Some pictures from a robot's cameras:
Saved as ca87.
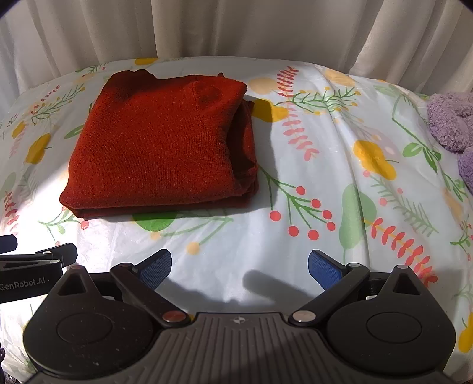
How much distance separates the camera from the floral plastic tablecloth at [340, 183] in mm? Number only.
249
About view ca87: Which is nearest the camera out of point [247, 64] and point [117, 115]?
point [117, 115]
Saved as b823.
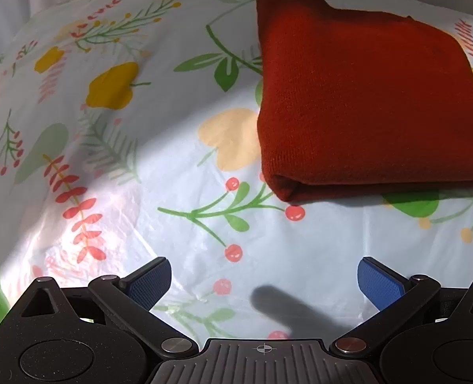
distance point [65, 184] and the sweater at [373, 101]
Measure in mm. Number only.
274
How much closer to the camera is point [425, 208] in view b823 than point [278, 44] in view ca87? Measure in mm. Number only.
223
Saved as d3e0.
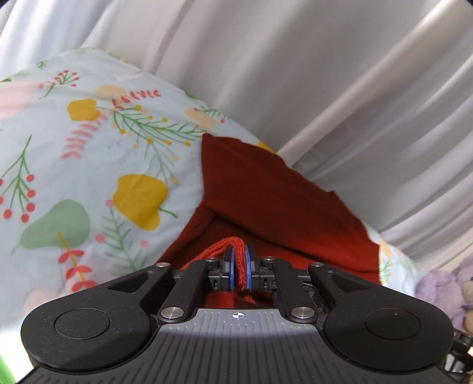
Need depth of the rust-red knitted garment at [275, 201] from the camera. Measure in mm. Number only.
352
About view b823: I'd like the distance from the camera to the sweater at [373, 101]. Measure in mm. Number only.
184
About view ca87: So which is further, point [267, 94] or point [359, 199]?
point [267, 94]
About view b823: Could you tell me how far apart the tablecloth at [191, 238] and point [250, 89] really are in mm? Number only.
154
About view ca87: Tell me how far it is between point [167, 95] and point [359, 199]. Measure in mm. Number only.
289
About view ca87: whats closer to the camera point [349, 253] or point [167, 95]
point [349, 253]
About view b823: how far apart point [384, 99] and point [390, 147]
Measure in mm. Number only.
41
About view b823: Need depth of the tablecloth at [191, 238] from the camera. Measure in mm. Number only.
211
